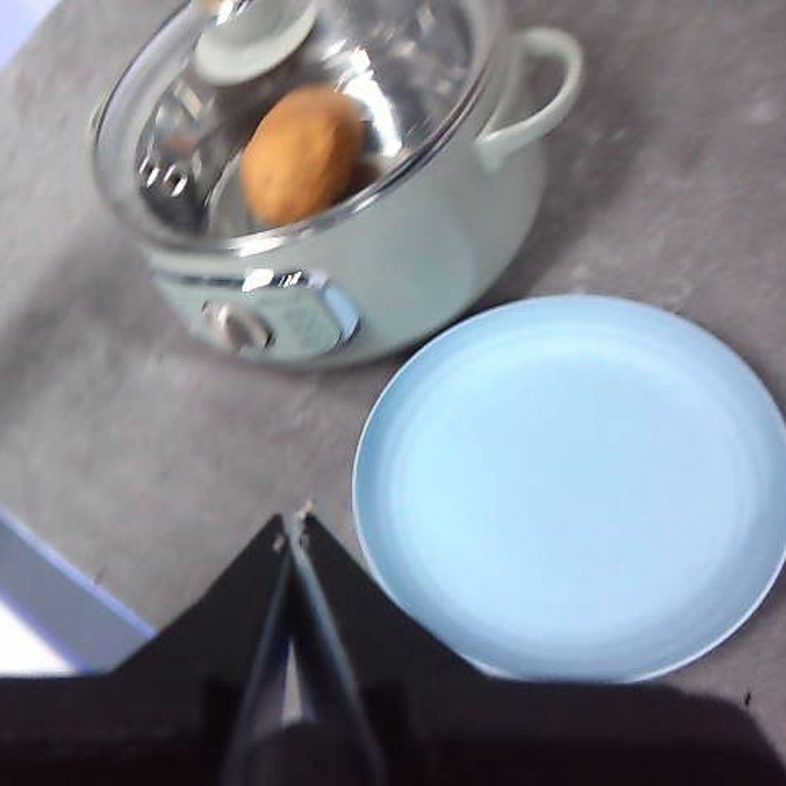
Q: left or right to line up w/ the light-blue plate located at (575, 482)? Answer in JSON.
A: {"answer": "right"}
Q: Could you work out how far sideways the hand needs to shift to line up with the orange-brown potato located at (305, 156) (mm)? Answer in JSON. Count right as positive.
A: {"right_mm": 8}
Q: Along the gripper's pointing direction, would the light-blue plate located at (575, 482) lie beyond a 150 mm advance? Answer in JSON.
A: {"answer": true}
